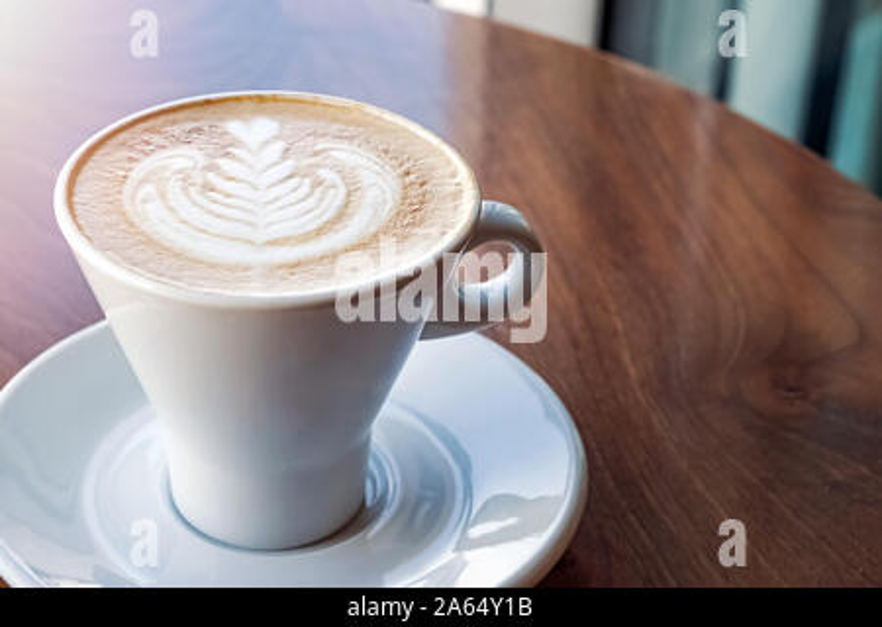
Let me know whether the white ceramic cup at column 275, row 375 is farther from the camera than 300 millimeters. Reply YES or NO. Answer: YES
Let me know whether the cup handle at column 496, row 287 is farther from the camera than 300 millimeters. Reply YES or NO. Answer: YES
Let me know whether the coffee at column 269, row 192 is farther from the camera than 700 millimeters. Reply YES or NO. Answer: NO
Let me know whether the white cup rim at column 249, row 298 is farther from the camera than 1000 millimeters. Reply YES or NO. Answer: NO
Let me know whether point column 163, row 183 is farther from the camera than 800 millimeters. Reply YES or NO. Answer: NO
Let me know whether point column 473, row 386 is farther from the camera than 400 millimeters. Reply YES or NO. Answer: YES
